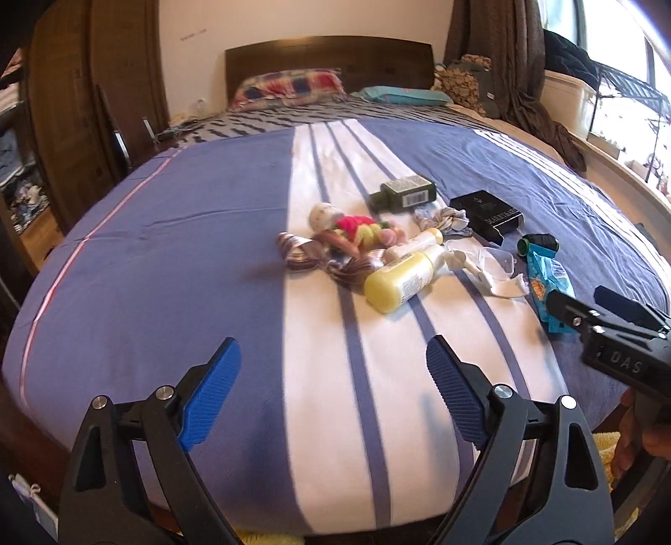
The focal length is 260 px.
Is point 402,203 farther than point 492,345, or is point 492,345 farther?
point 402,203

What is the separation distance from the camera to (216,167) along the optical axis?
0.47 m

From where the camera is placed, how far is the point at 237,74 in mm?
1287

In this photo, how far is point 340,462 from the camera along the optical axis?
0.375 feet

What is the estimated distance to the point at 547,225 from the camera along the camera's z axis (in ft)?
0.87

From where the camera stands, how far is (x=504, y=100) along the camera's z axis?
39.75 inches

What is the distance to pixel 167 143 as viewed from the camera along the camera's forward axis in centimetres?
116.9

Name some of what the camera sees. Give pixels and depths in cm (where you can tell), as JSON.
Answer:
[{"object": "black box", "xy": [489, 214], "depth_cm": 25.3}, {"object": "dark green bottle", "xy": [405, 193], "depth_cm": 27.9}, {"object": "wooden wardrobe", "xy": [84, 105]}, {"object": "teal snack packet", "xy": [550, 285]}, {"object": "yellow bottle", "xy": [405, 279], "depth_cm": 17.8}, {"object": "dark headboard", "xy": [327, 55], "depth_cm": 128.5}]

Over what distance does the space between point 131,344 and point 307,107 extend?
4.298 ft

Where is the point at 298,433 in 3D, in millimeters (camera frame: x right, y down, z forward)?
(-22, 94, 126)

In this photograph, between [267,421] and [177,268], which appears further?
[177,268]

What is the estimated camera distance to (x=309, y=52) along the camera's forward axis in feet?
4.14

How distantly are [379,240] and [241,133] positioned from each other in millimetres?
815

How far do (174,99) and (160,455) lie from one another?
7.318 ft

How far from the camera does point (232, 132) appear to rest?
805 millimetres

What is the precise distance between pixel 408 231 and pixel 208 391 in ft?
0.79

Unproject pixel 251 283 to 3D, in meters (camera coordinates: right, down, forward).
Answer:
(-0.074, 0.011, 0.216)

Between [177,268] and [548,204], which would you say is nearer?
[177,268]
